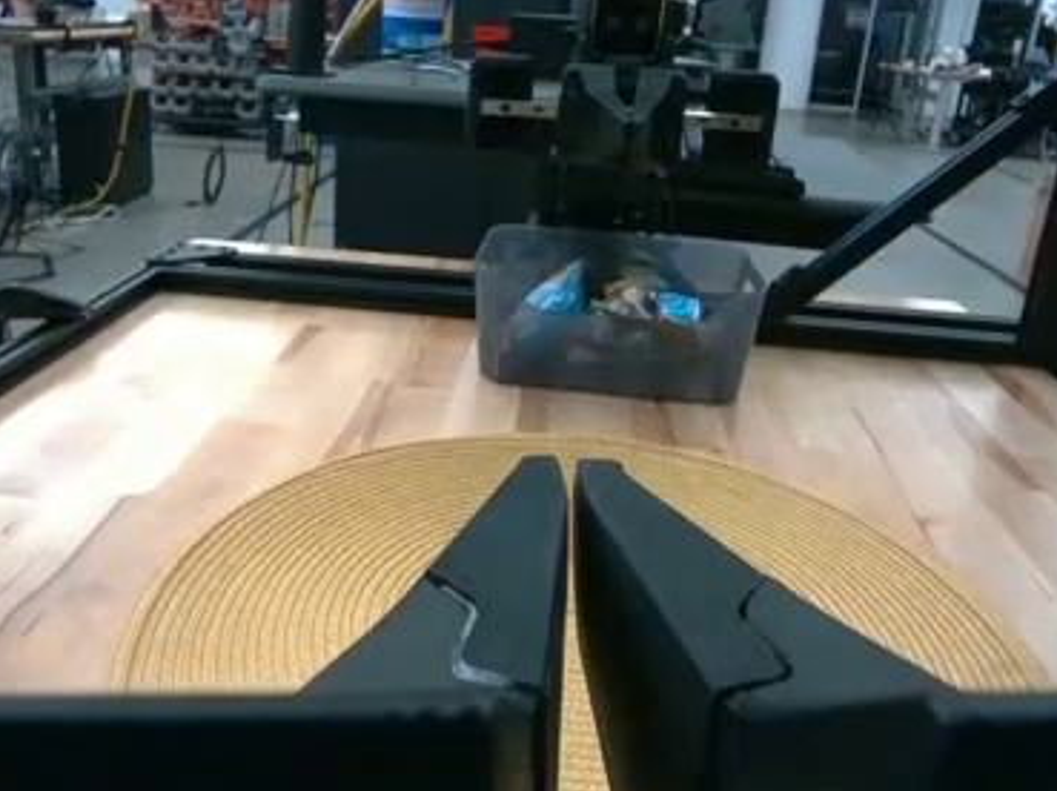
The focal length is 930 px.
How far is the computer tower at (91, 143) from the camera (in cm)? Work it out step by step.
True size ~ 38.8 cm
Edges: (58, 146), (150, 139)
Size in the image = sqrt((150 - 58)**2 + (146 - 139)**2) = 92 px
Distance from the camera = focal length * true size / size in the image = 930 * 38.8 / 92 = 392.2 cm
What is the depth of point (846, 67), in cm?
415.0
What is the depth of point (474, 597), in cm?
7.1
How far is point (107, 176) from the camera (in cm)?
399.2
